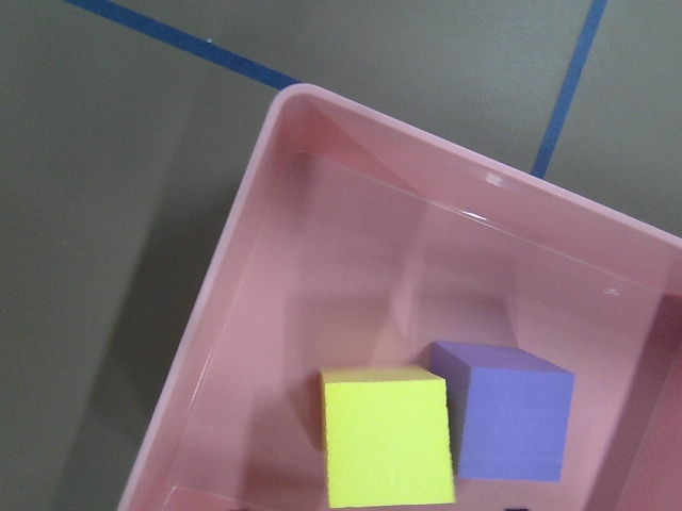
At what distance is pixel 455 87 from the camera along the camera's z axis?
0.32 metres

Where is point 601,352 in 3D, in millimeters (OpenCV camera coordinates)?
(181, 66, 344)

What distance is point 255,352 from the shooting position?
1.025 feet

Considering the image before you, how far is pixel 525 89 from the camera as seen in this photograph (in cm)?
32.8

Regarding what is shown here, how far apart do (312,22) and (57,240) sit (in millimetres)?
206

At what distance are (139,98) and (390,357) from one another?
224mm

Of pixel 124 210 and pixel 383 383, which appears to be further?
pixel 124 210

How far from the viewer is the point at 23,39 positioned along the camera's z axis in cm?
28.8

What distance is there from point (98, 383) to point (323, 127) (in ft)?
0.69

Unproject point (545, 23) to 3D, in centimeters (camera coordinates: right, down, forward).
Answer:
(13.5, -15.5, 32.6)

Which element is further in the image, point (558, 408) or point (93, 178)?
point (93, 178)

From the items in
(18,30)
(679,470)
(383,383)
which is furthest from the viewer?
(679,470)

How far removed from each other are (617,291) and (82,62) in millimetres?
376

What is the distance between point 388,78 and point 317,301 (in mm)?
150

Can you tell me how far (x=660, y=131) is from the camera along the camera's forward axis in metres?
0.34

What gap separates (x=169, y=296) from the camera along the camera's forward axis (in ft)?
1.01

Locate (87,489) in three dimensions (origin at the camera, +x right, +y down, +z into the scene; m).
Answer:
(-0.159, 0.145, 0.308)

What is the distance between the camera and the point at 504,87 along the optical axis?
12.84 inches

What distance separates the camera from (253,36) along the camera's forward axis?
0.30 m

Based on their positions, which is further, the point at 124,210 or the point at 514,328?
the point at 514,328

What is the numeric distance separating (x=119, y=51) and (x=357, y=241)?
0.601 ft

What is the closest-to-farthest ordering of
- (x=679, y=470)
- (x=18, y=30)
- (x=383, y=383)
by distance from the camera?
(x=383, y=383) → (x=18, y=30) → (x=679, y=470)

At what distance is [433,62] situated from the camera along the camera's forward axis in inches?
12.56
